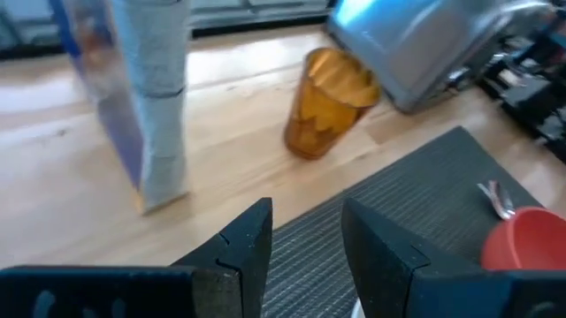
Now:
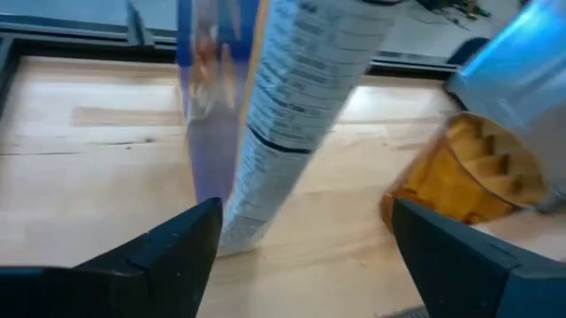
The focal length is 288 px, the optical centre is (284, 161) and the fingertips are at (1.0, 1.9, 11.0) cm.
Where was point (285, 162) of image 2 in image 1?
[163, 105]
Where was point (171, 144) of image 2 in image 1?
[86, 131]
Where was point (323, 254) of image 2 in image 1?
[244, 185]
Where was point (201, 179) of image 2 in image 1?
[121, 145]
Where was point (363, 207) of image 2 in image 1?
[270, 142]
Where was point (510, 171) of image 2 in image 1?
[373, 82]
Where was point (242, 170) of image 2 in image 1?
[142, 120]
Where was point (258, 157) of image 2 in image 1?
[146, 107]
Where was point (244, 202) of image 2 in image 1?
[152, 143]
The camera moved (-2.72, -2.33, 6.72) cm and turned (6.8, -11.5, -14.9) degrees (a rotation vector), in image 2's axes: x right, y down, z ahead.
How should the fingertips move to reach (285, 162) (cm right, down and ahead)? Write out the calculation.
In image 1: (163, 105)
Lens distortion: small
With the camera's turn undone = (163, 105) rotated by (-6.8, 11.5, 14.9) degrees = (240, 122)
Shift in x = 240 - 285 = -45 px
Pixels from centre = 240 - 284 = -44 px
Depth = (focal length * move right - pixels from centre * move ahead) / shift = (288 * (-2.72) - (-44) * 6.72) / (-45) = (-783.36 - (-295.68)) / (-45) = -487.68 / (-45) = 10.8 cm
Right of the camera = (x - centre x) * depth / focal length = (285 - 284) * 10.8 / 288 = 0.0 cm
Down from the camera = (y - centre y) * depth / focal length = (162 - 161) * 10.8 / 288 = 0.0 cm
From the fingertips = (right, down, depth) - fingertips = (0.0, 0.0, 10.8) - (1.0, 1.9, 11.0) = (-1.0, -1.9, -0.2) cm
Would closing now pinch that exact spot? no
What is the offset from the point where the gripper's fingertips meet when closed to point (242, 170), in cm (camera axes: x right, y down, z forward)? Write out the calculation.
In image 1: (142, 120)
Lens distortion: small
With the camera's turn undone = (142, 120) rotated by (-6.8, 11.5, 14.9) degrees = (219, 131)
Shift in y = 131 - 170 = -39 px
Pixels from centre = 131 - 161 = -30 px
Depth = (focal length * move down - pixels from centre * move ahead) / shift = (288 * (-2.33) - (-30) * 6.72) / (-39) = (-671.04 - (-201.6)) / (-39) = -469.44 / (-39) = 12.0 cm
Right of the camera = (x - centre x) * depth / focal length = (242 - 284) * 12.0 / 288 = -1.8 cm
Down from the camera = (y - centre y) * depth / focal length = (170 - 161) * 12.0 / 288 = 0.4 cm
From the fingertips = (right, down, depth) - fingertips = (-1.8, 0.4, 12.0) - (1.0, 1.9, 11.0) = (-2.8, -1.5, 1.0) cm
Would closing now pinch that exact spot? maybe
